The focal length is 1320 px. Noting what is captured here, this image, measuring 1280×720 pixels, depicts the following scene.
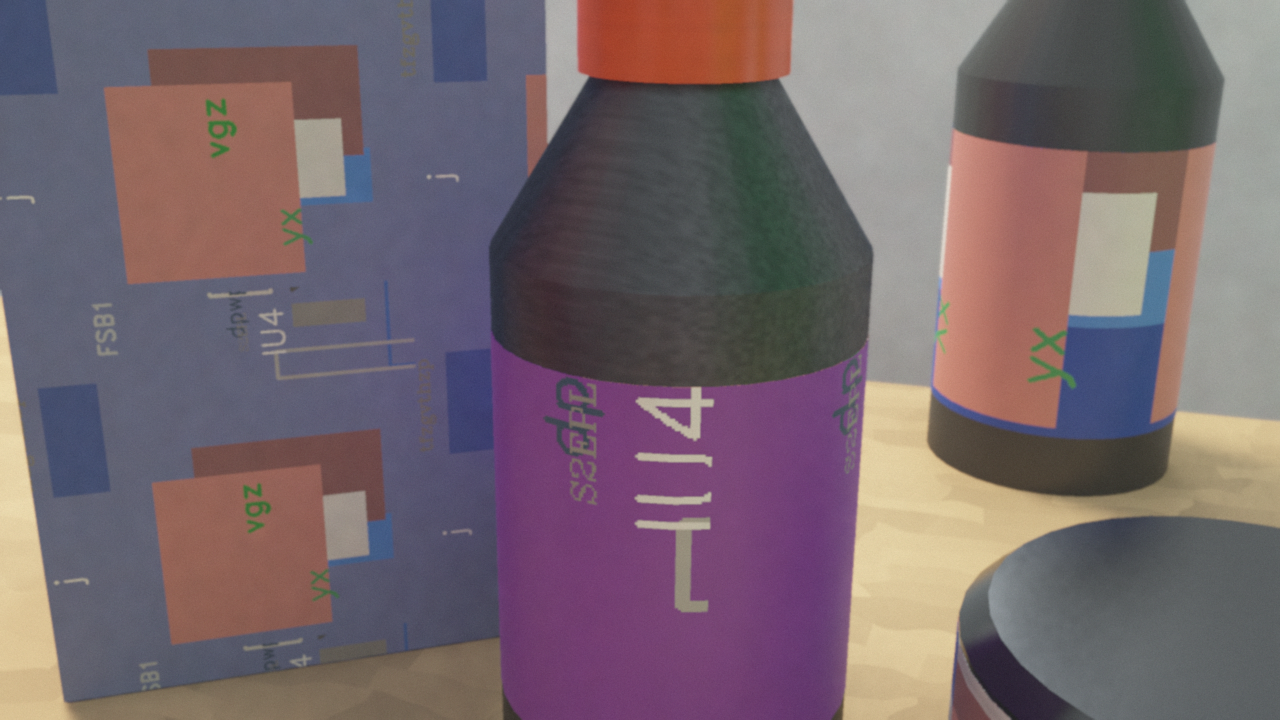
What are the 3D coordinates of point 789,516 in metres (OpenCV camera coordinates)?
(0.021, 0.022, 0.182)

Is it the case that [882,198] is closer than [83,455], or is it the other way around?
[83,455]

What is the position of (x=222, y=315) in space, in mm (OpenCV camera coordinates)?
(-69, -7, 218)

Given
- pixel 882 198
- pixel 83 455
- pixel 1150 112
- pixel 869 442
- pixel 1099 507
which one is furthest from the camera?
pixel 882 198

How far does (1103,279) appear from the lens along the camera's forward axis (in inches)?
11.79

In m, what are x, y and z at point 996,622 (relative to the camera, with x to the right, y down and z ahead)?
(0.052, 0.038, 0.191)

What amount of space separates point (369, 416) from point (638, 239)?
0.267 ft

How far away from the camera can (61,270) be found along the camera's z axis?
0.208 m

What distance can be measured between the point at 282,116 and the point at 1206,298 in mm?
604

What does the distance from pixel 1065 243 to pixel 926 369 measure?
45.9cm

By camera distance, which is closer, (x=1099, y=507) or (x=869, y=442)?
(x=1099, y=507)

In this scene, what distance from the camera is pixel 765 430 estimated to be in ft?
0.576

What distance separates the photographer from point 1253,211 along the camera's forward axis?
0.679m

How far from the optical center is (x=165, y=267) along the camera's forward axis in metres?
0.213

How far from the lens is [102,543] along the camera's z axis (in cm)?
22.4

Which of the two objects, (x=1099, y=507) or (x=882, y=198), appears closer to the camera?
(x=1099, y=507)

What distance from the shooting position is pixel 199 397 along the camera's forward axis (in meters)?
0.221

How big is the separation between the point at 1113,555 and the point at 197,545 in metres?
0.154

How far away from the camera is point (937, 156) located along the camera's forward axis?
2.341 ft

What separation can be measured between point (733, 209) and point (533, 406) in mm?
39

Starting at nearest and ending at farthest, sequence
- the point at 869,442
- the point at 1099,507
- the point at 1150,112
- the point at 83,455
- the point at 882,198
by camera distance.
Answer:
the point at 83,455
the point at 1150,112
the point at 1099,507
the point at 869,442
the point at 882,198

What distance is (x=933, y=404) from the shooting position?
1.116ft
